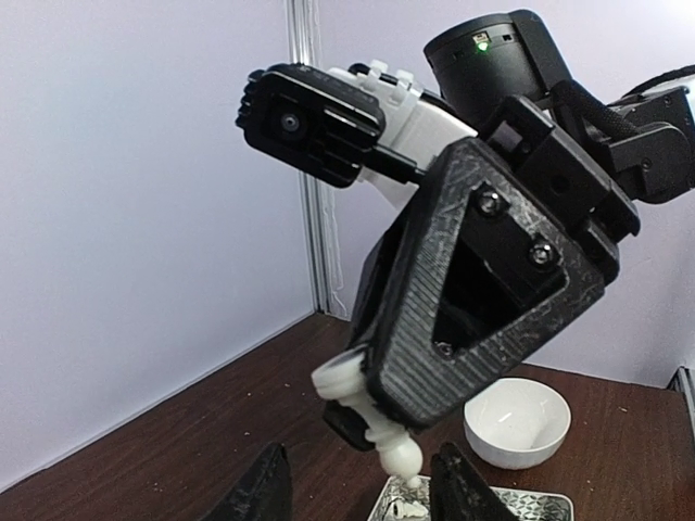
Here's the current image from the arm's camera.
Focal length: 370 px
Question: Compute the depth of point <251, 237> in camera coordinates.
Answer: About 64.4 centimeters.

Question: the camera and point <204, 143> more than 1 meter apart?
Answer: No.

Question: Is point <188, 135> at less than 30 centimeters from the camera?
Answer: No.

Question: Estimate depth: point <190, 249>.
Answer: About 54.2 centimeters.

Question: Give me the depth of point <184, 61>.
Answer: About 47.1 centimeters.

